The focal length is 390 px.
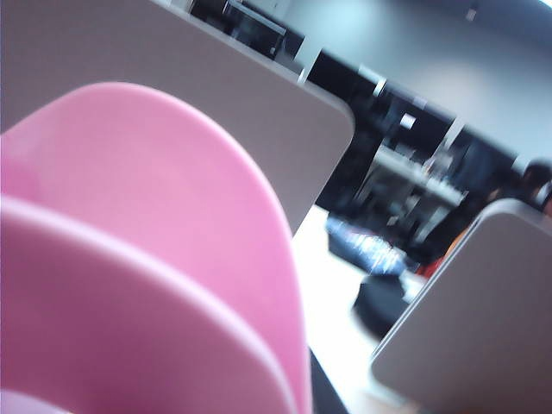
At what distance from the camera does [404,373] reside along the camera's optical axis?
587 millimetres

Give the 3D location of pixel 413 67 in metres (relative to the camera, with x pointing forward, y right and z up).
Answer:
(4.502, 1.515, 1.577)

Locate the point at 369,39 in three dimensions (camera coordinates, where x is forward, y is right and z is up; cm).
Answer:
(463.0, 104.1, 195.7)

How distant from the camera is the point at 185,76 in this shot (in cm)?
45.6

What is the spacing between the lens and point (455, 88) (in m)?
4.371

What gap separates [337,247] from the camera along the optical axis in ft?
3.476

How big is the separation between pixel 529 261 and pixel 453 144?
13.034 ft

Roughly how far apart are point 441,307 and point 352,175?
232.9 centimetres

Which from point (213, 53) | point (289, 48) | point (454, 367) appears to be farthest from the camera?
point (289, 48)

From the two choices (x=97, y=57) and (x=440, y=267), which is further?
(x=440, y=267)

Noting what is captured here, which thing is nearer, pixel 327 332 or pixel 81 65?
pixel 81 65

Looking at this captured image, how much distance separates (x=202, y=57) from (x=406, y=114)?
3490mm

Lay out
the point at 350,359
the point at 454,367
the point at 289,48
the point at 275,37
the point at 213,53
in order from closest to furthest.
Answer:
the point at 213,53, the point at 454,367, the point at 350,359, the point at 275,37, the point at 289,48

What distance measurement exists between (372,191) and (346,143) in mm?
2948

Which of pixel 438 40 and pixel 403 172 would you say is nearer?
pixel 403 172

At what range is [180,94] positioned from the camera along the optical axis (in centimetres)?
46.4

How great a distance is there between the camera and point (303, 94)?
457mm

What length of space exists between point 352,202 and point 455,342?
2.579 metres

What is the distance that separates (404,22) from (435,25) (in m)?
0.339

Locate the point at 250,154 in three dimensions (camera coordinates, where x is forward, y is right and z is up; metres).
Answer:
(0.486, -0.038, 0.063)

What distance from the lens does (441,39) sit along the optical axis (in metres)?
4.380

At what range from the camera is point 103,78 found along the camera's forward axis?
463mm

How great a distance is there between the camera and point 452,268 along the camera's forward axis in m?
0.524
